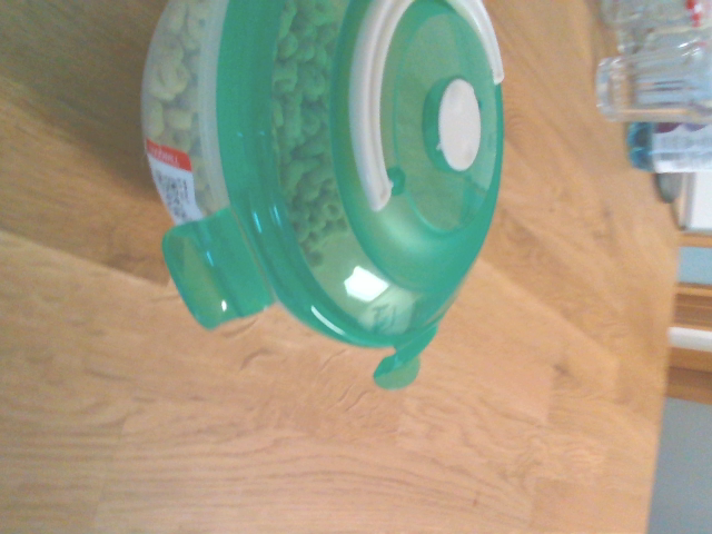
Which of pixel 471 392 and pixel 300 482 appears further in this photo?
pixel 471 392

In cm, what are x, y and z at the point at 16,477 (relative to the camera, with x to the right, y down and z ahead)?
(-12.4, 7.9, 24.7)

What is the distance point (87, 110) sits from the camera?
259mm

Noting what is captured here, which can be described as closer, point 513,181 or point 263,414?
point 263,414

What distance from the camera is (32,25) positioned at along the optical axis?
0.24m

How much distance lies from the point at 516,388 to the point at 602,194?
0.27 m

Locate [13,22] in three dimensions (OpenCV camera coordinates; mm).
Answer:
(-119, -82, 235)

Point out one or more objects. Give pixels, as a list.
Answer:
- food container (184, 124)
- lid (423, 166)

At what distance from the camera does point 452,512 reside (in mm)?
512

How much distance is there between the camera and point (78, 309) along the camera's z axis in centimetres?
26.2

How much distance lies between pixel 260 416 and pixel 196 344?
60 millimetres

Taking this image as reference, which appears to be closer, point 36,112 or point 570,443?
point 36,112

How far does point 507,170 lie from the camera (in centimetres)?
54.0

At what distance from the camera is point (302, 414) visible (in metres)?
0.37

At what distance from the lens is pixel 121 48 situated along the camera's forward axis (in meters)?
0.27

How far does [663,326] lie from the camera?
3.191ft

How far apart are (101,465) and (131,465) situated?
0.047ft

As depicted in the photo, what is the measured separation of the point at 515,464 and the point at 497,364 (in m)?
0.12
